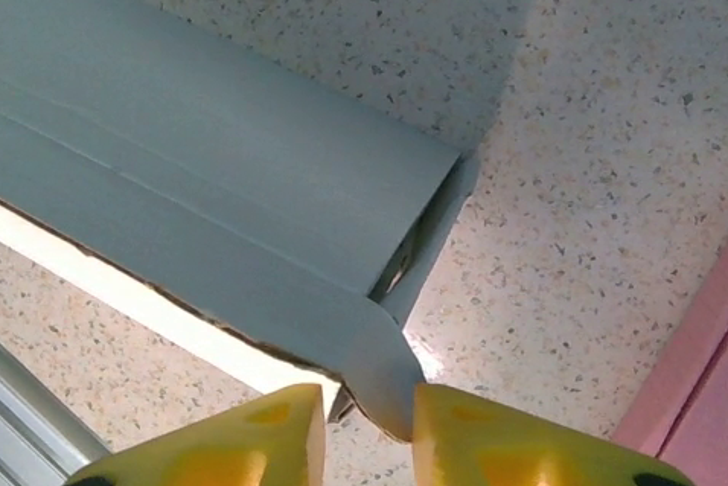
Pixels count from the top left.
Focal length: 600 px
The box near (175,171) lies to the gripper's left.
In the wrist camera image, pointing straight at the box near (175,171) requires the gripper to move up.
